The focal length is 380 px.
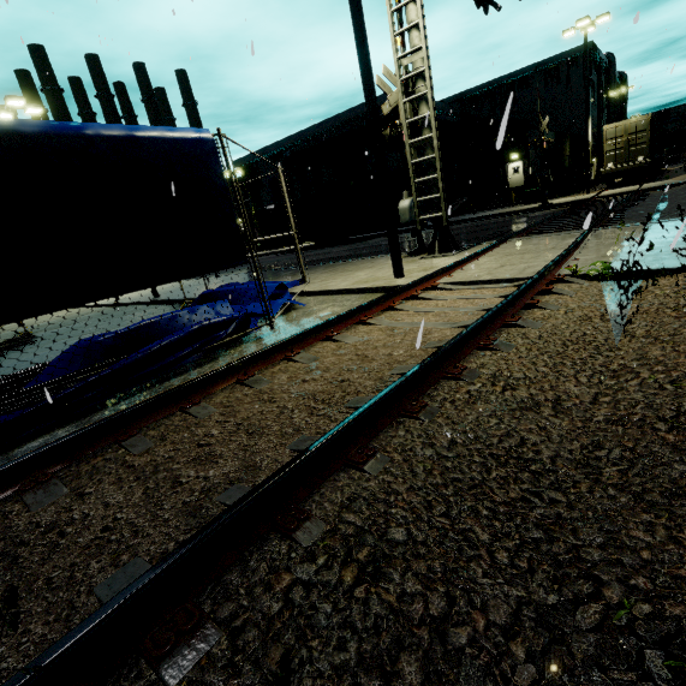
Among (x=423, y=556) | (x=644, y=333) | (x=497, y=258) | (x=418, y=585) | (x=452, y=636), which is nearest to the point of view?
(x=452, y=636)

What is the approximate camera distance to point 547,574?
1536mm

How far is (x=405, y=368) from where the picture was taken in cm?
357

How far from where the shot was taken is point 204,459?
2.77 metres

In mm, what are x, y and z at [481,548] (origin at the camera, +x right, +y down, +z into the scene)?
(610, 907, 1677)

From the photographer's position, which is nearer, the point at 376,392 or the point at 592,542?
the point at 592,542

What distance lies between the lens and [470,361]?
347cm

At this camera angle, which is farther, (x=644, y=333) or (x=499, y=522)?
(x=644, y=333)

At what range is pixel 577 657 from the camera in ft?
4.03

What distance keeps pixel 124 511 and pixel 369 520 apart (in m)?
1.56

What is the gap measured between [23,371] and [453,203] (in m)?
37.5

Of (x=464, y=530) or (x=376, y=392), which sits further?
(x=376, y=392)

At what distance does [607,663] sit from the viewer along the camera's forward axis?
1.19m

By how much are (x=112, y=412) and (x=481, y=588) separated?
445cm

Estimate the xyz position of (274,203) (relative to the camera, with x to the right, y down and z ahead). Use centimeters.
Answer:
(-782, -1595, 4435)

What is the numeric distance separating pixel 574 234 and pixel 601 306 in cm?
613

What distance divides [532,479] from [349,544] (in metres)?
1.04

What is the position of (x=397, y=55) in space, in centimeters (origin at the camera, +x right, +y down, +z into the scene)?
(133, -702, 938)

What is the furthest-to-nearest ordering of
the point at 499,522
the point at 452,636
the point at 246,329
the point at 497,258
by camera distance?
1. the point at 497,258
2. the point at 246,329
3. the point at 499,522
4. the point at 452,636

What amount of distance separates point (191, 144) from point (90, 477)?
4539 millimetres

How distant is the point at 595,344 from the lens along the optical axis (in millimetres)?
3541

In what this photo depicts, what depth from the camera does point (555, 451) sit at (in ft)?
7.26

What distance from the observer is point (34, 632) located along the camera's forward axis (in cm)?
168
